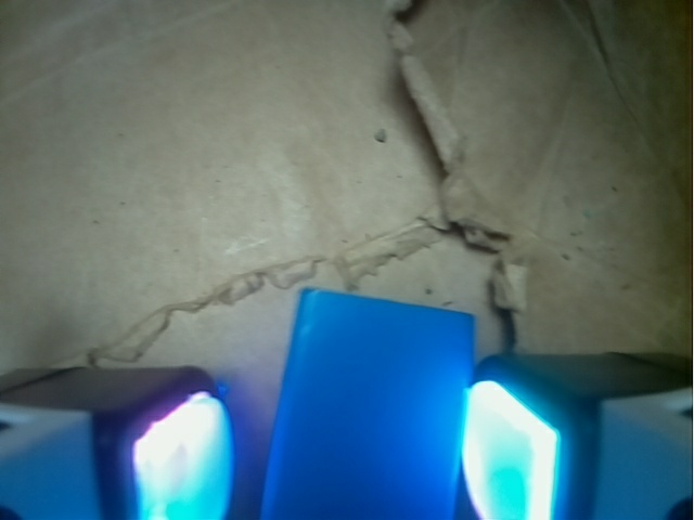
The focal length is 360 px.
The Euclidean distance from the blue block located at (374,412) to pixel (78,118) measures 8.4 cm.
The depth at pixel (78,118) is 7.1 cm.
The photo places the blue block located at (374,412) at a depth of 6.4 cm.
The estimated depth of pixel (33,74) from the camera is 7.0 cm.
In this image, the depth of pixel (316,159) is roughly 7.4 cm.
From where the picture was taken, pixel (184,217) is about 7.0 cm away.
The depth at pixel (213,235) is 7.0 cm.
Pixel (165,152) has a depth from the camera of 7.2 cm.
